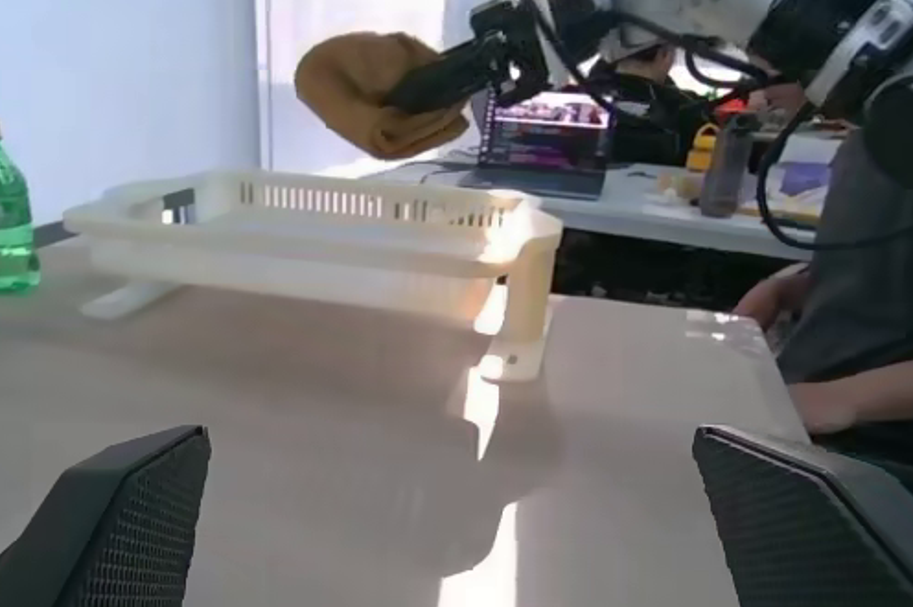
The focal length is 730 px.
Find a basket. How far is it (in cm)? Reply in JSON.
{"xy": [332, 208], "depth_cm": 72.5}
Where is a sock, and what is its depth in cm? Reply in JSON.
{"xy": [381, 91], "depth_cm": 46.9}
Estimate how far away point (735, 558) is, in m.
0.093
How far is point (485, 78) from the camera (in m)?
0.451
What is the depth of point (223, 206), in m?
0.749
